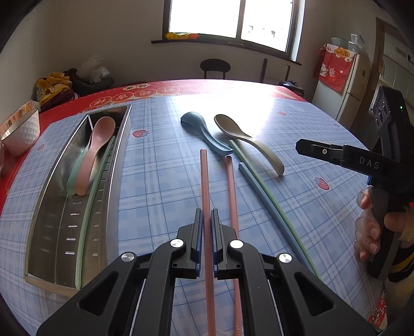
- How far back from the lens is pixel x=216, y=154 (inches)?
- I'd say 8.7 inches.
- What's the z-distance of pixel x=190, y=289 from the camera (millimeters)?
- 101 millimeters from the camera.
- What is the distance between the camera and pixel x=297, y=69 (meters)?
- 1.301 meters or so.
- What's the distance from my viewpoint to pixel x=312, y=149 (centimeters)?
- I'd say 14.6 centimeters.
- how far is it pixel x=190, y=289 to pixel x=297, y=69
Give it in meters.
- About 2.029 meters.
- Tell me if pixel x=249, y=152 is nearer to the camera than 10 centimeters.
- no
